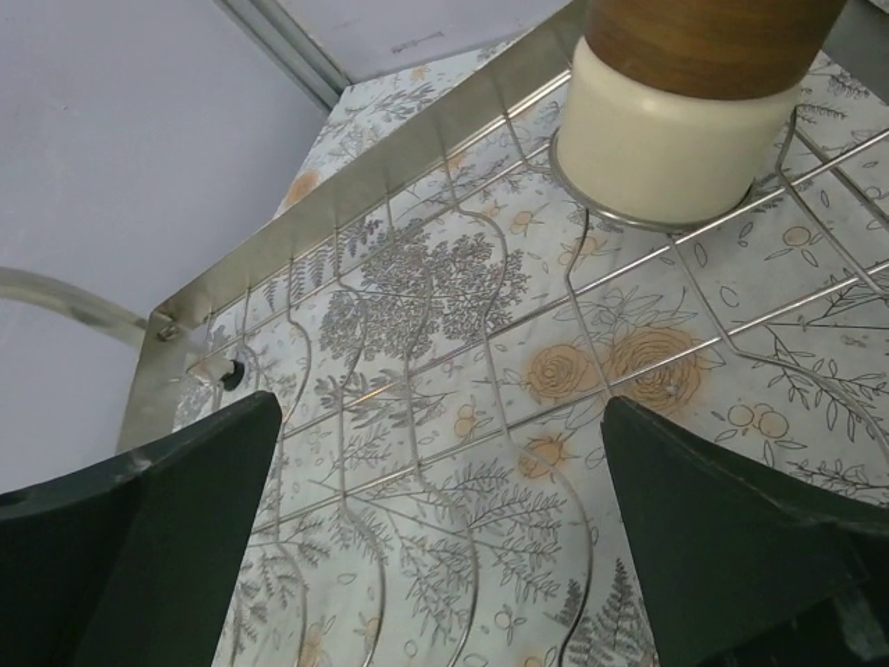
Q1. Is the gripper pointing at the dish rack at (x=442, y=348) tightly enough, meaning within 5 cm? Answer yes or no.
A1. no

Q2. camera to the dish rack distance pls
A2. about 29.1 cm

